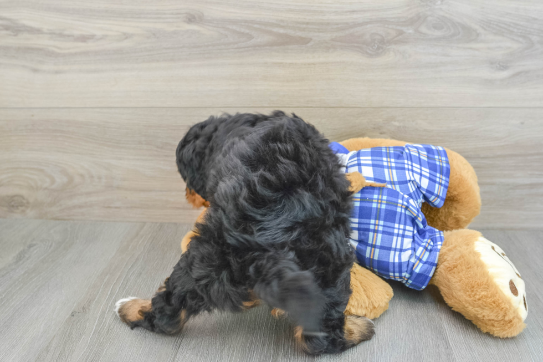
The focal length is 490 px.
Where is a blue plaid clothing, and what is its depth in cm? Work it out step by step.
Position in the image: (397, 210)
Endpoints: (395, 147), (401, 282)
Span in pixels = sqrt((401 - 395)^2 + (282 - 147)^2) = 135 px
Actual span ≈ 14.4 cm
Distance = focal length * actual span / span in pixels = 490 * 14.4 / 135 = 52.3 cm
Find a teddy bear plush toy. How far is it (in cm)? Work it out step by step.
Position in the image: (422, 234)
Endpoints: (331, 146), (524, 317)
Span in pixels = sqrt((524 - 331)^2 + (317 - 146)^2) = 258 px
Actual span ≈ 27.3 cm
Distance = focal length * actual span / span in pixels = 490 * 27.3 / 258 = 51.8 cm
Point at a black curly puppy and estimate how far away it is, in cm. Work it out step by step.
Position in the image: (262, 231)
Endpoints: (255, 116), (306, 351)
Span in pixels = sqrt((306 - 255)^2 + (351 - 116)^2) = 240 px
Actual span ≈ 22.1 cm
Distance = focal length * actual span / span in pixels = 490 * 22.1 / 240 = 45.1 cm
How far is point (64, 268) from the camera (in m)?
0.636
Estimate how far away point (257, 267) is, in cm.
42.5
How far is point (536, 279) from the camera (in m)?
0.586
